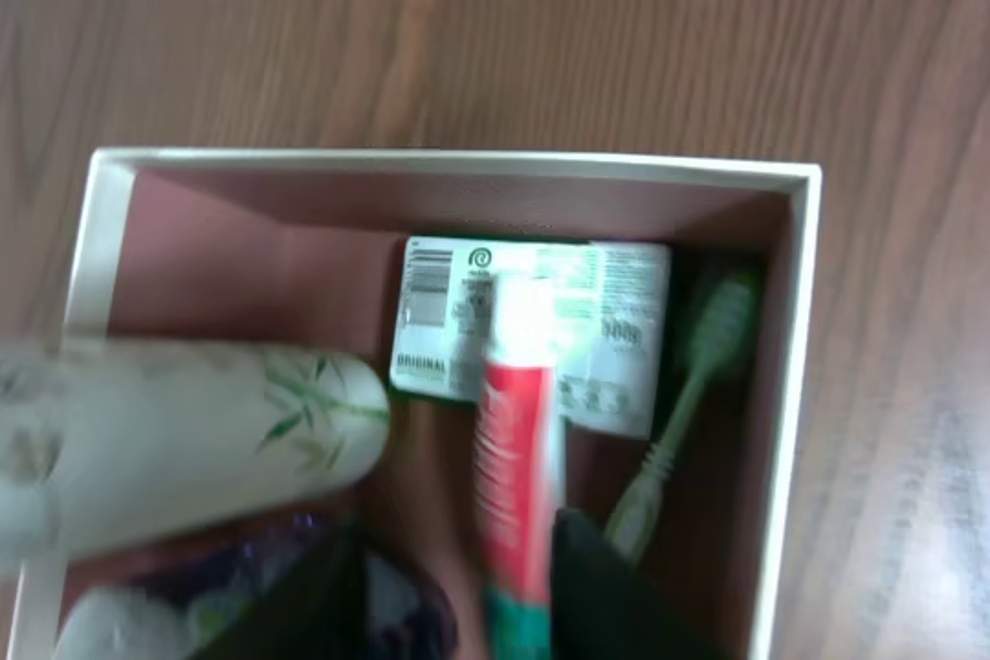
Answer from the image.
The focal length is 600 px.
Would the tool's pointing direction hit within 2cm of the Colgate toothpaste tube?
No
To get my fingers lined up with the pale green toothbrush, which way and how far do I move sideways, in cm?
7.8cm to the right
